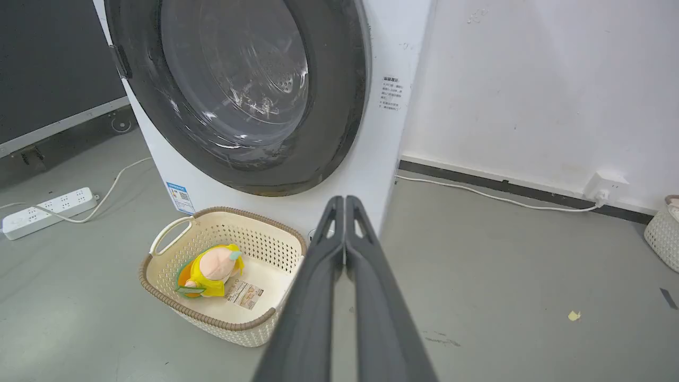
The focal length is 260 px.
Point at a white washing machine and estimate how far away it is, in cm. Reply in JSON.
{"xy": [267, 81], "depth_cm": 47.7}
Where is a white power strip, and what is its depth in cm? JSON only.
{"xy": [71, 200], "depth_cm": 80.5}
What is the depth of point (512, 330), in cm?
57.6
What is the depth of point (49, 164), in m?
1.006
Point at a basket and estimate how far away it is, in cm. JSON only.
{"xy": [272, 244], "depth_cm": 63.2}
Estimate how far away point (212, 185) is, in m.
0.645
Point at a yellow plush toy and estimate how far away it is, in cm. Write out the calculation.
Position in the image: (218, 264)
Opposite edges: (196, 258), (224, 285)
Apparent size = √((224 − 196)² + (285 − 258)²) = 39 px
Real size ≈ 8.1 cm
Depth = focal length × real size ÷ apparent size = 260 × 8.1 ÷ 39 = 54.0 cm
